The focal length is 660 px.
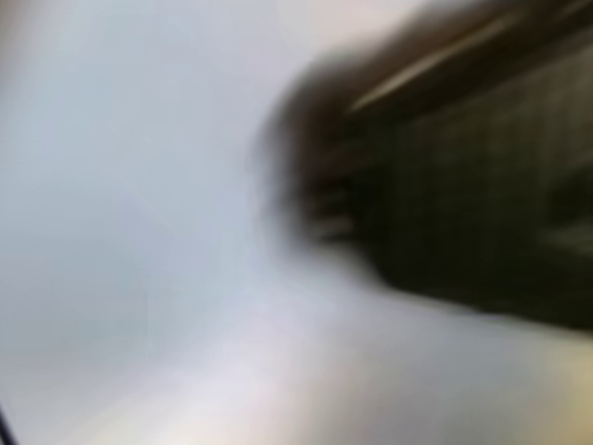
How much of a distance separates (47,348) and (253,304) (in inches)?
1.16

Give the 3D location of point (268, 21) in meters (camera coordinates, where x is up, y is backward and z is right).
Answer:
(0.027, -0.090, -0.004)

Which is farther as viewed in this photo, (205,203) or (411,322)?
(411,322)

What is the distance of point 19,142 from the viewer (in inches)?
3.20

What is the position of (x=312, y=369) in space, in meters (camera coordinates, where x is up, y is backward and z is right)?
(-0.025, -0.113, 0.003)

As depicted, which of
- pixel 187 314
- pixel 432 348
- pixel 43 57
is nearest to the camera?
pixel 43 57

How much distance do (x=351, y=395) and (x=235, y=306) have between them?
0.031m

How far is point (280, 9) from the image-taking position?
0.296 feet

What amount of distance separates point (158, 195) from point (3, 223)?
0.75 inches

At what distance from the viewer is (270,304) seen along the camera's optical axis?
4.13 inches

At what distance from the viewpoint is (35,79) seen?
0.080m

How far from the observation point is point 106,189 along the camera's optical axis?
0.088 meters

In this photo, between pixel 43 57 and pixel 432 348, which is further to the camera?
pixel 432 348

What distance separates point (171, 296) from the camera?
0.321ft

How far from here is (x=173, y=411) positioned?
0.105 m

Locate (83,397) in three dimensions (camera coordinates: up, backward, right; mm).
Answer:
(-25, -97, -30)

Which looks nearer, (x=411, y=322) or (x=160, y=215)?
(x=160, y=215)

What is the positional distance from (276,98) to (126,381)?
0.153ft

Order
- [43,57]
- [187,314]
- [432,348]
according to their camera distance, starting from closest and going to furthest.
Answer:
[43,57], [187,314], [432,348]

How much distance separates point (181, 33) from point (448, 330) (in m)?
0.070

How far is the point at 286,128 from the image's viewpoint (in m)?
0.096

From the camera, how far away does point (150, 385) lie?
0.332ft
